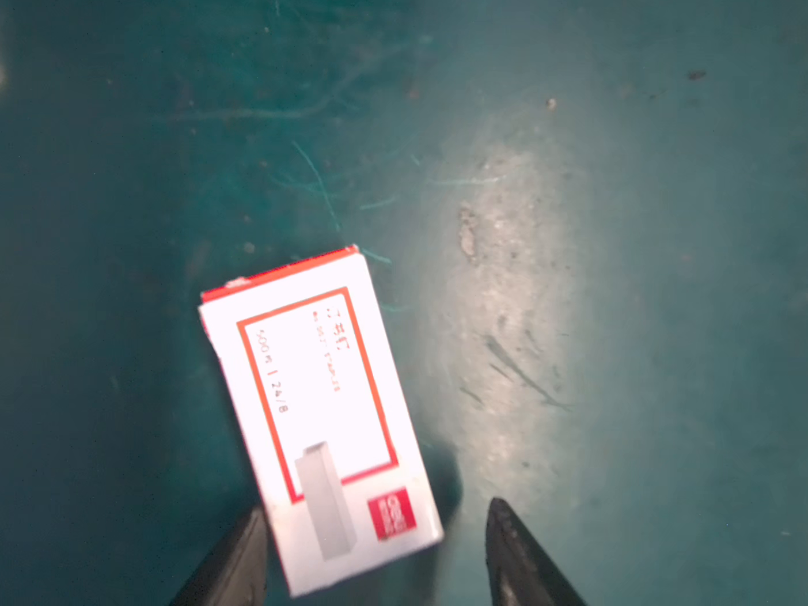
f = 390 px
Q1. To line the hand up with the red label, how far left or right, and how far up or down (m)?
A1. 0.004 m right, 0.007 m up.

